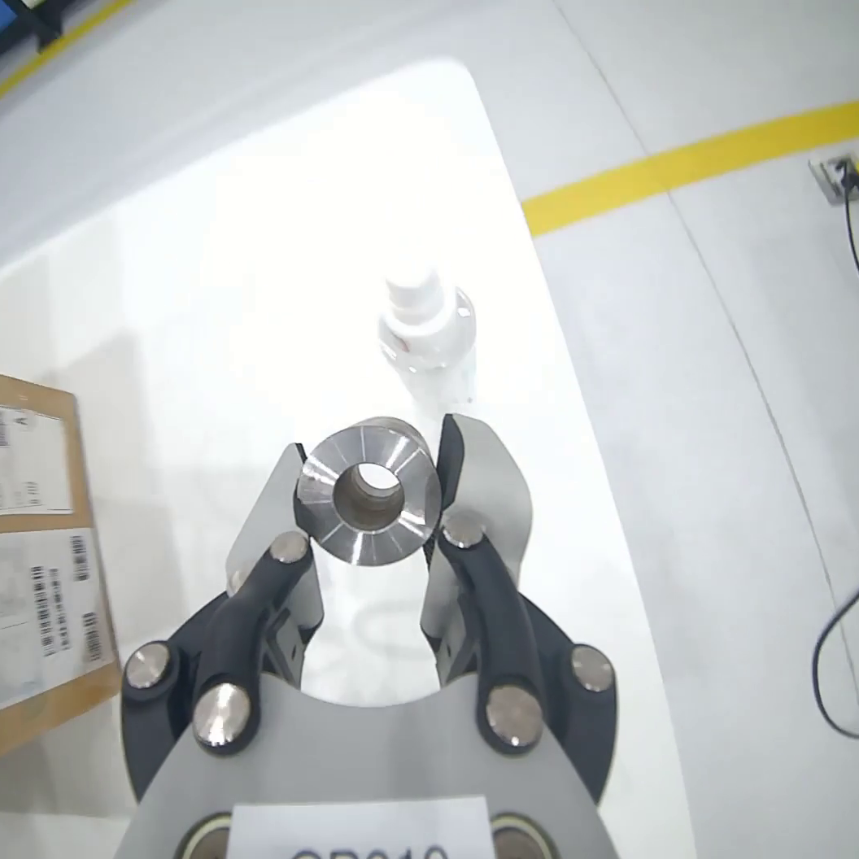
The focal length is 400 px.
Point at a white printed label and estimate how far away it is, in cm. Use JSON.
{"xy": [357, 826], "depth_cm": 4.9}
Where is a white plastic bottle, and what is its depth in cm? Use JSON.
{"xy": [426, 324], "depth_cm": 13.4}
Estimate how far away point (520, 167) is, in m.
0.888
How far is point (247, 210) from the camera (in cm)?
28.7
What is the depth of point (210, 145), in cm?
117.5
